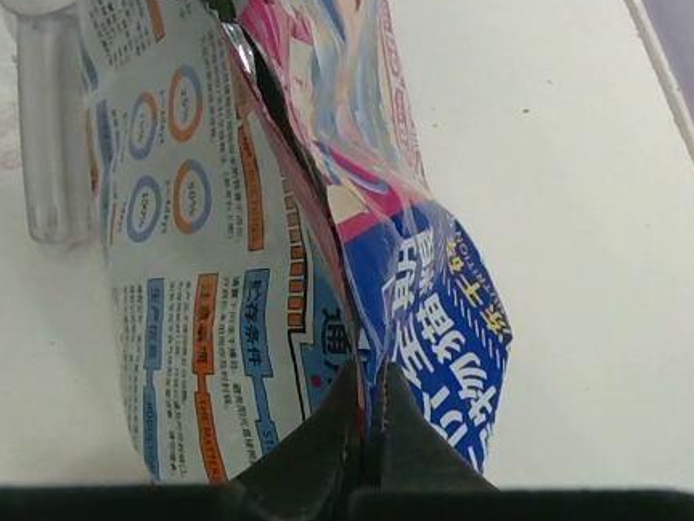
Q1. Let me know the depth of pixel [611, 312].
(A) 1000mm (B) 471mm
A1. (B) 471mm

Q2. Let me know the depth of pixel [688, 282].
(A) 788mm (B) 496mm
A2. (B) 496mm

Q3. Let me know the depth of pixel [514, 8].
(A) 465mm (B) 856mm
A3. (A) 465mm

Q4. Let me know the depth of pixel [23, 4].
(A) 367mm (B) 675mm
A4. (A) 367mm

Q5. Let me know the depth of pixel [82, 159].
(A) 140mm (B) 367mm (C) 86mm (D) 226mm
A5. (B) 367mm

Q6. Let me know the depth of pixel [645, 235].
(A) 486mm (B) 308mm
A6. (A) 486mm

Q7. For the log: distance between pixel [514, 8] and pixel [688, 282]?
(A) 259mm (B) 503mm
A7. (A) 259mm

